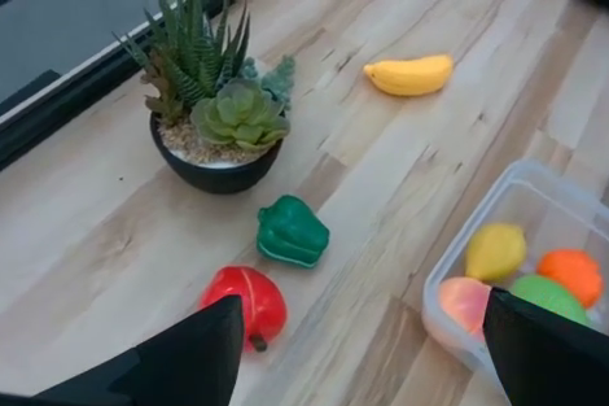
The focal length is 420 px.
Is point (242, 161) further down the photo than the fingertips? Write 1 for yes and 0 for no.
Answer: 0
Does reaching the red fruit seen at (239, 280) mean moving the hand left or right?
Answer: left
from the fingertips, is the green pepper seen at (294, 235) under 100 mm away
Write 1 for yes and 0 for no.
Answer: 0
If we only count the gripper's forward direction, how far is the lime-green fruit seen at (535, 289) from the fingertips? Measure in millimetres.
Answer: ~181 mm
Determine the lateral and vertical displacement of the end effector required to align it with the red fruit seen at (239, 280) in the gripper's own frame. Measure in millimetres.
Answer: 67 mm to the left; 68 mm down
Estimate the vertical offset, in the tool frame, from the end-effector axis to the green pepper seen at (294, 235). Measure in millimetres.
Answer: 49 mm down
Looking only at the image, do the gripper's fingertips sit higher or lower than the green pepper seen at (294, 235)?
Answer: lower
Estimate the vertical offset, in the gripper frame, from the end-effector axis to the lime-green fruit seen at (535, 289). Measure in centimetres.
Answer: 8.6 cm down
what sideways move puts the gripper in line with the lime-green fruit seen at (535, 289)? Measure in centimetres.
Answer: 14.6 cm to the right
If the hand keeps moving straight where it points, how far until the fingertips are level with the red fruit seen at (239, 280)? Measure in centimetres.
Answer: ~15.8 cm
